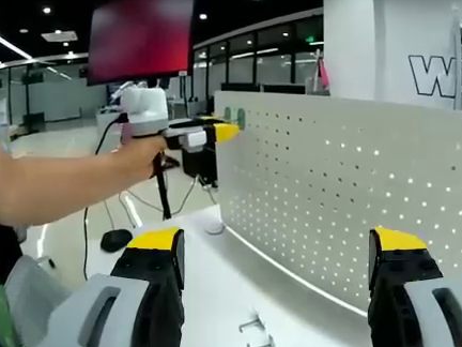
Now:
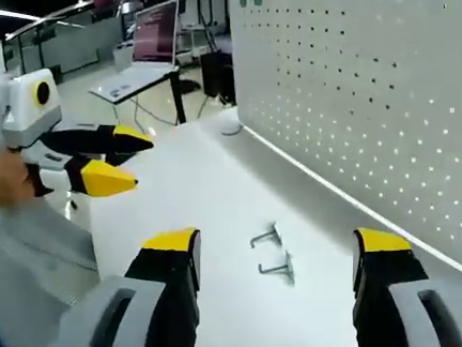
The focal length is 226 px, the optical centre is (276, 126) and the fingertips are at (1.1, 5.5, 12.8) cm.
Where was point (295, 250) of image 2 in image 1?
[277, 334]
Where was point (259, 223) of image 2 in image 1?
[244, 312]
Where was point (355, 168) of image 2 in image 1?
[336, 267]
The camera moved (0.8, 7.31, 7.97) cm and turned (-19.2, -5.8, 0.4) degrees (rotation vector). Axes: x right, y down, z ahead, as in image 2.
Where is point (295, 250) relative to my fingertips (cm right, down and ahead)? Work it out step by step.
Same point in image 1: (277, 334)
Lens distortion: too large to triangulate
Depth: about 27.2 cm
Right of the camera: about 2.5 cm
Down from the camera: about 16.7 cm
Offset = (right, down, depth) - fingertips = (2.5, 16.7, 27.2) - (1.1, 5.5, 12.8) = (1.4, 11.2, 14.4) cm
Is that point where the fingertips would close? no
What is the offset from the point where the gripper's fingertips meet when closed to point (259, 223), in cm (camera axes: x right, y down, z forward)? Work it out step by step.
Same point in image 1: (244, 312)
Lens distortion: too large to triangulate
Depth: about 31.4 cm
Right of the camera: about -2.5 cm
Down from the camera: about 14.4 cm
Offset = (right, down, depth) - fingertips = (-2.5, 14.4, 31.4) - (1.1, 5.5, 12.8) = (-3.6, 8.9, 18.6) cm
Is that point where the fingertips would close? no
